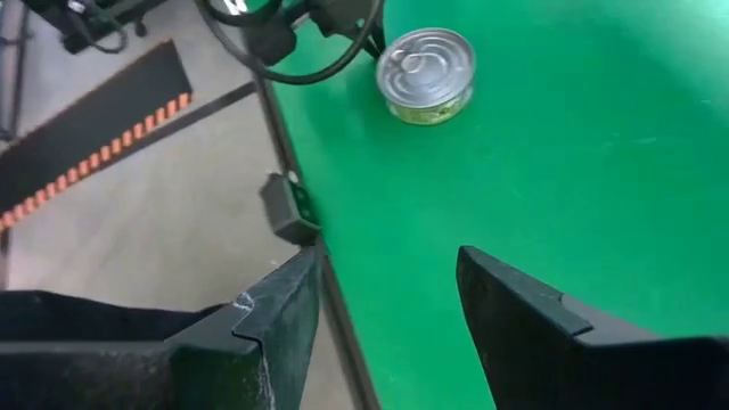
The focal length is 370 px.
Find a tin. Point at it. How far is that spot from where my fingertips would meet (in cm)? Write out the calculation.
Where the fingertips would meet: at (399, 268), depth ≈ 10.9 cm
Tin: at (426, 66), depth ≈ 32.8 cm
Ahead = object depth - fingertip depth = 32.8 - 10.9 = 21.9 cm
Right of the fingertips ≈ 4.6 cm
Down from the fingertips ≈ -14.2 cm
Total distance = √(ahead² + right² + down²) = √(21.9² + 4.6² + (-14.2)²) = 26.5 cm
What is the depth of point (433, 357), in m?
0.279
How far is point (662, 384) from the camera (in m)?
0.044
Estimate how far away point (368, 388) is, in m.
0.284
